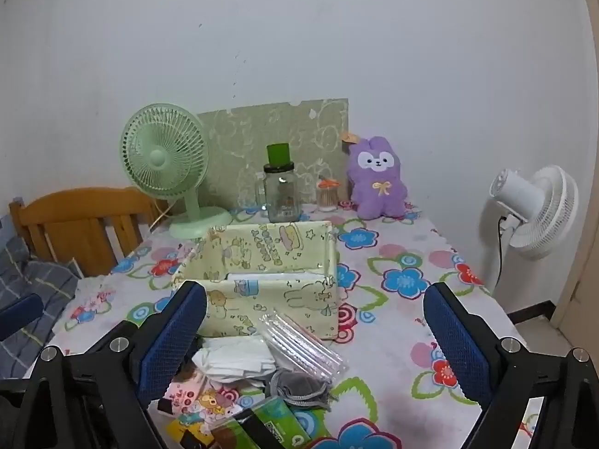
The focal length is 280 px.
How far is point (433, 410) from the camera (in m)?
0.208
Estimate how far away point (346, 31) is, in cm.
64.2
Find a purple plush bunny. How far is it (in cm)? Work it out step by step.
Location: (374, 166)
Edge pixels: (352, 182), (399, 175)
Apparent size = √((399 − 352)² + (182 − 175)²) = 48 px
Actual size ≈ 11.6 cm
Depth = focal length × actual size ÷ apparent size = 280 × 11.6 ÷ 48 = 67.7 cm
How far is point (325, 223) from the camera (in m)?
0.424
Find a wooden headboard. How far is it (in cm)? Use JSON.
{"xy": [75, 220], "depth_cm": 76.5}
